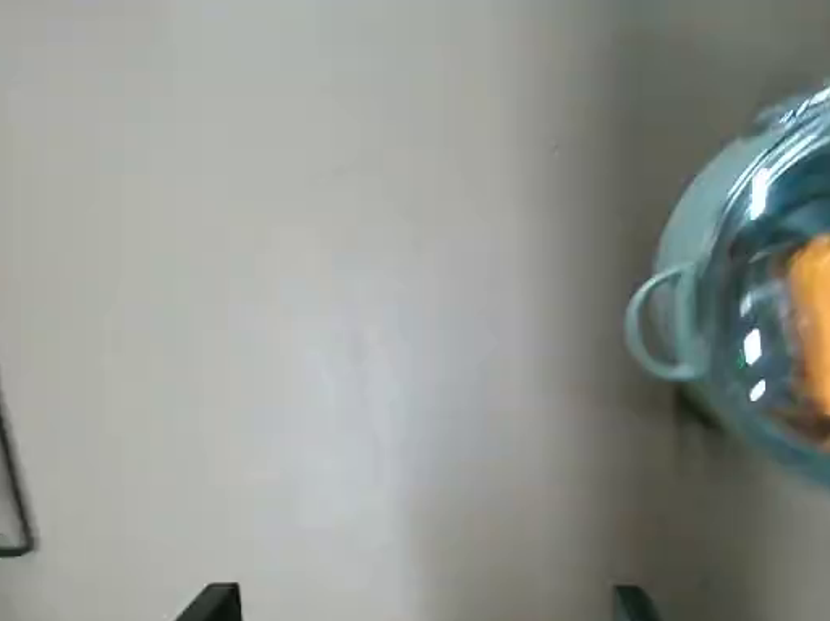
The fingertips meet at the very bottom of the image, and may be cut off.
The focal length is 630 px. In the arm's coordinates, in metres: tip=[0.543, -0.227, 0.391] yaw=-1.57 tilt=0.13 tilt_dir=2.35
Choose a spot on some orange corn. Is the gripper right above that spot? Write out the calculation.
Orange corn: pixel (829, 272)
Going straight down, the gripper lands at: (504, 350)
Error right in the picture ≈ 0.202 m
Error up in the picture ≈ 0.069 m
Picture right, in the arm's axes = (cos(yaw), sin(yaw)) = (cos(-1.57), sin(-1.57)) = (0.001, -1.000)
Picture up, in the arm's axes = (-sin(yaw), cos(yaw)) = (1.000, 0.001)
Move = error right * picture right + error up * picture up = 0.202 * (0.001, -1.000) + 0.069 * (1.000, 0.001) = (0.069, -0.202) m
New position = tip + move = (0.543, -0.227) + (0.069, -0.202) = (0.612, -0.429) m
Distance to move = sqrt(0.069^2 + (-0.202)^2) = 0.213 m
Lined up (within 0.02 m)? 0.213 >= 0.02, so no
